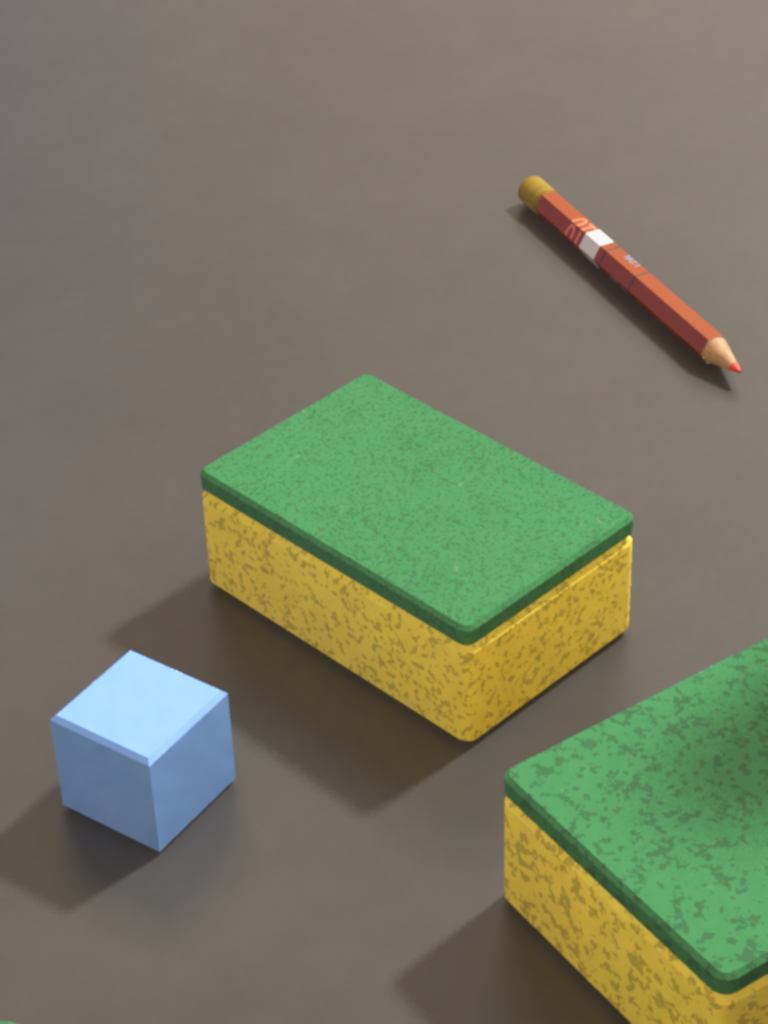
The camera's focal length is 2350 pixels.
From the look of it, the cube @ [144, 749] is 513 mm from the camera.
Looking through the camera, the pencil @ [627, 274] is about 704 mm away.
The distance from the camera to the surface at [218, 250] exceeds that to the surface at [586, 809] by 257 mm.
From where the picture was taken, the sponge @ [419, 553] is about 552 mm away.
When the surface at [422, 389] and the surface at [535, 587] are compared by camera distance, the farther is the surface at [422, 389].
Of the pair the surface at [651, 623] and the surface at [595, 231], the one farther out is the surface at [595, 231].
Going straight from the cube @ [144, 749] to the pencil @ [627, 274] covers 259 mm.
